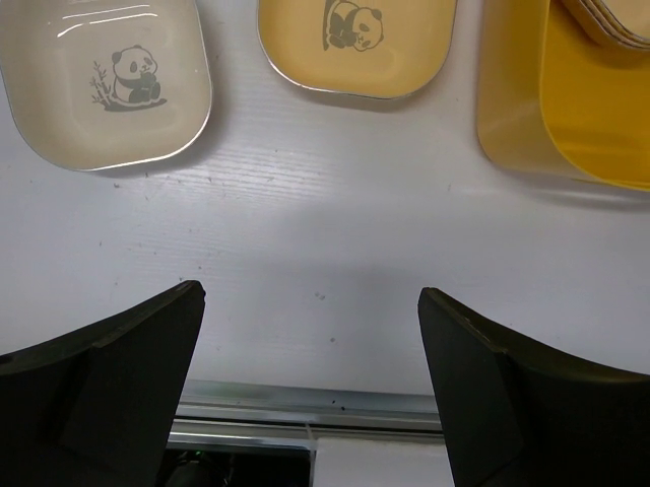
Comparing how far the spot at (331,135) and the spot at (173,398) are from the camera, the farther is the spot at (331,135).
In this photo, of the spot at (504,354) and the spot at (117,188), the more distant one is the spot at (117,188).
Seen from the camera, the spot at (211,88) lies at a depth of 28.3 centimeters.
Between the spot at (560,197) and the spot at (437,341), the more distant from the lens is the spot at (560,197).
